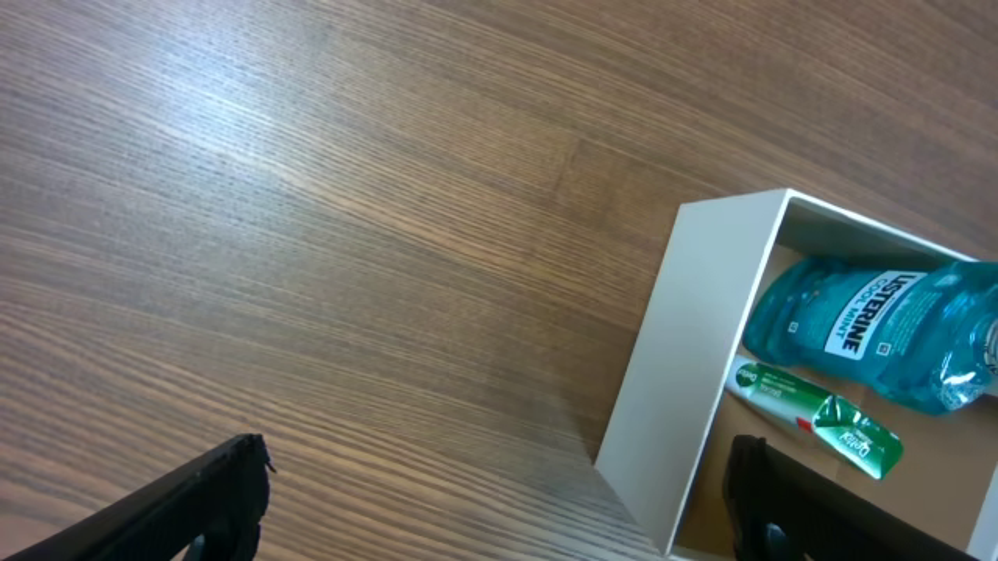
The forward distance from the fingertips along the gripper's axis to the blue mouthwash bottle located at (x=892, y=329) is 134 mm.
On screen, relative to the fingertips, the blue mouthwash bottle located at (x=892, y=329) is higher.
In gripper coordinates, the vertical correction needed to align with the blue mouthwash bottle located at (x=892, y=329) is 54 mm down.
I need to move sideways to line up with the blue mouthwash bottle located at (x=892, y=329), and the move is 188 mm right.
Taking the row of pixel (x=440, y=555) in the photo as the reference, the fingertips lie above it.
